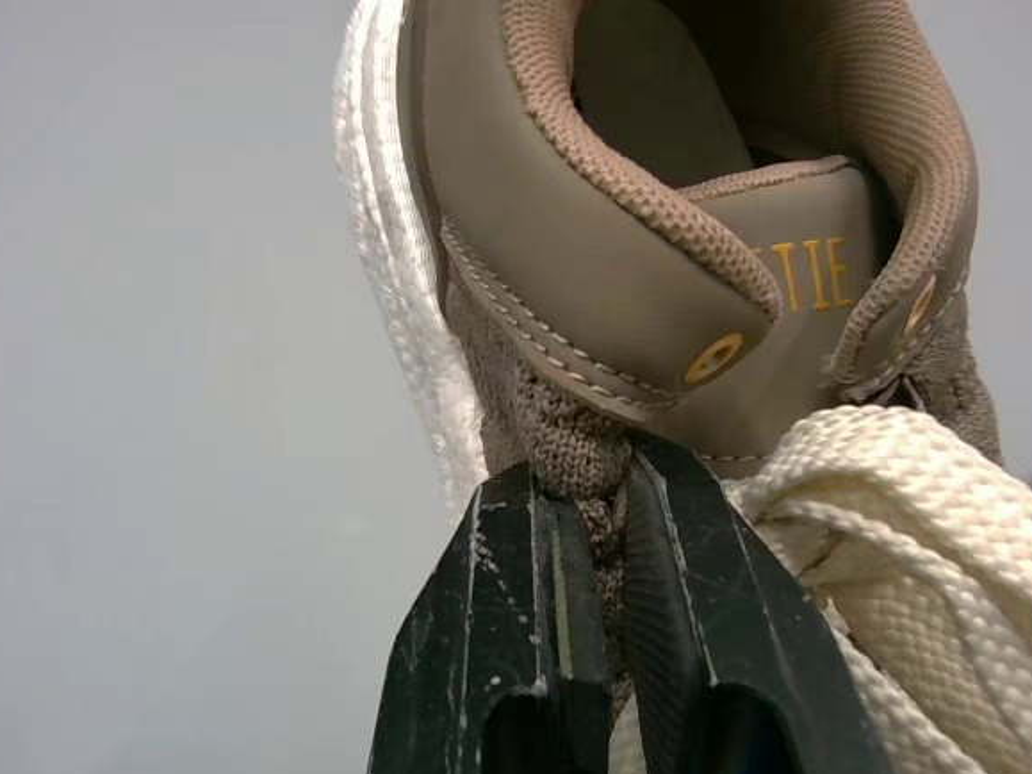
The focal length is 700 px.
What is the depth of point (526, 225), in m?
0.074
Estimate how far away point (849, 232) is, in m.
0.100
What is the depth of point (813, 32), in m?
0.108
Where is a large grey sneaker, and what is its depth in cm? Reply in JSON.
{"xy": [685, 218], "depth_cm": 6.9}
